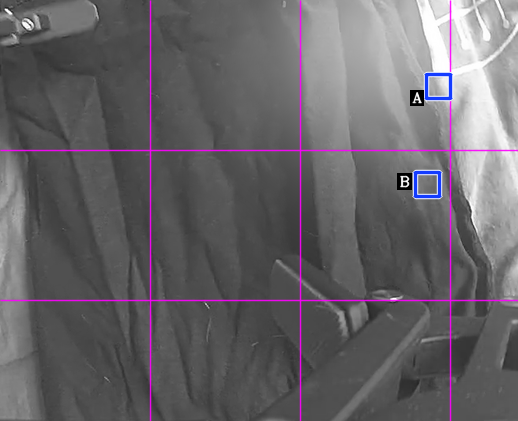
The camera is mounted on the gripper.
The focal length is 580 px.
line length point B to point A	0.068 m
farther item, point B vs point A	point A
